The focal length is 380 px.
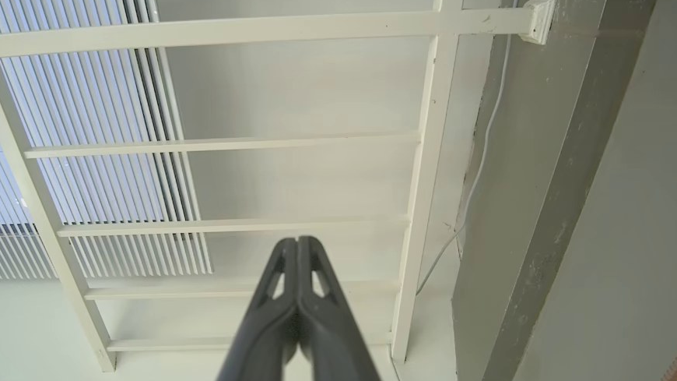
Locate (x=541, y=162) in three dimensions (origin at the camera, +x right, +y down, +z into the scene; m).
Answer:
(0.352, -0.047, 0.723)

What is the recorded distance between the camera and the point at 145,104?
0.843 metres

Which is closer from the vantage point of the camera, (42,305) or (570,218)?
(570,218)

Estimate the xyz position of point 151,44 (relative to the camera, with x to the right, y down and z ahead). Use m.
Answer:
(-0.330, -0.259, 0.652)

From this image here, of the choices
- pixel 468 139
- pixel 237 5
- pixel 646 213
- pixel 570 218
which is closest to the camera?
pixel 646 213

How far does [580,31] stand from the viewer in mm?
622

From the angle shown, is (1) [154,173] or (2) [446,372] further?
(2) [446,372]

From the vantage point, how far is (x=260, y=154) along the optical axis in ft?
3.400

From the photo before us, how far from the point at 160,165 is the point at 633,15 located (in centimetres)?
93.3

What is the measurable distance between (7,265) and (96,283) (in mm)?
395

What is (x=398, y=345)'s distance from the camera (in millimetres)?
1048

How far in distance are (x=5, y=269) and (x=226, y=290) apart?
850mm

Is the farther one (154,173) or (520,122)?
(154,173)

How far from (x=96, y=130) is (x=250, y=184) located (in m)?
0.415

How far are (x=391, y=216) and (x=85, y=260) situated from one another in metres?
0.882

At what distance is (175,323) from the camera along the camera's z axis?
3.534ft

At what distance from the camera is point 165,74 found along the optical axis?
819mm

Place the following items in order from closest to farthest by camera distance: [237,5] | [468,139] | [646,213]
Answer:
[646,213], [237,5], [468,139]

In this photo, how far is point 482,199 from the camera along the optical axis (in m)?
0.956

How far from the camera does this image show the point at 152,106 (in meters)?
0.852

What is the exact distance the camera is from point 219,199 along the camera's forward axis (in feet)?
3.552

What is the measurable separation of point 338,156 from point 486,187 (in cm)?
37.2

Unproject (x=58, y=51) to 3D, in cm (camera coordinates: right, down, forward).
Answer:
(-50.4, -25.6, 63.7)
